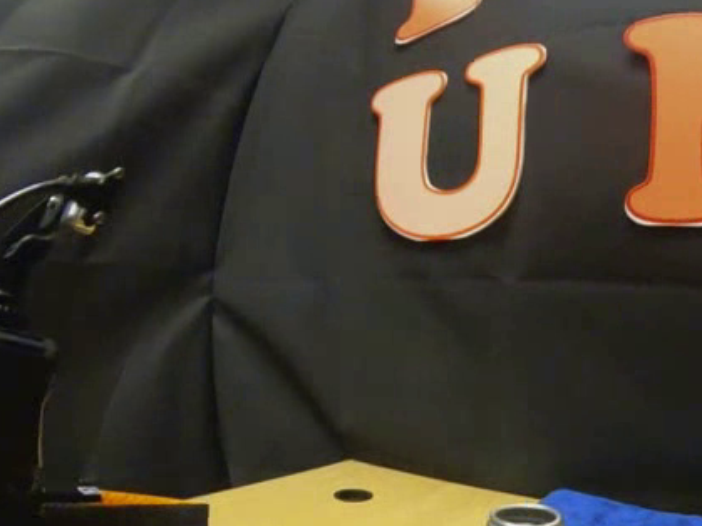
Input: Estimate the real-world distance between the point at (681, 379) and the point at (531, 71). Measure in cm. Leave out the unit.
Output: 42.2
Input: I want to know how far the point at (139, 295) is from the camera. Measure in cm. Leave out the unit.
Output: 85.0
Input: What's the camera depth reading for the point at (503, 22)? Measure in cm. Leave out the unit.
Output: 62.1
Input: Between the point at (640, 282) and the point at (531, 71), what's closest to the camera?
Output: point at (640, 282)
Input: From where the camera is, is the point at (488, 429) the more distant one compared to the point at (681, 379)? Return a boolean.
Output: true
Input: Give me the depth of the point at (573, 148). Measure in cm. Leave out the unit.
Output: 51.5
Input: Can you estimate how far the point at (139, 295) is from the point at (640, 282)? Measure in cm. Leave out the unit.
Output: 74.3
